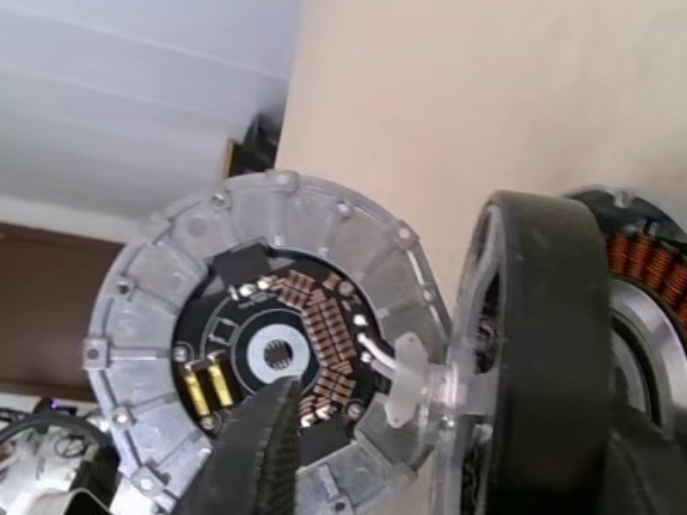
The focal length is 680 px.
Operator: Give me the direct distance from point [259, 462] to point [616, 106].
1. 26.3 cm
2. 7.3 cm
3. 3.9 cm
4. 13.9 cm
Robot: 4. 13.9 cm
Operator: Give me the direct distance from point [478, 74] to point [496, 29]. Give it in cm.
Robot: 1.7 cm
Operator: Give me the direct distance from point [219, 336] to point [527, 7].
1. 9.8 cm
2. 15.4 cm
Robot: 2. 15.4 cm
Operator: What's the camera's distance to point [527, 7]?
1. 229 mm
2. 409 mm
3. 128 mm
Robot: 1. 229 mm
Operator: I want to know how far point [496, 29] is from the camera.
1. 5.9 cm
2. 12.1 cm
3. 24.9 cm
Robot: 3. 24.9 cm
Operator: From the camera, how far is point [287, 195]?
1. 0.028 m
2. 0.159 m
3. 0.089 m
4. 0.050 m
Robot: 2. 0.159 m
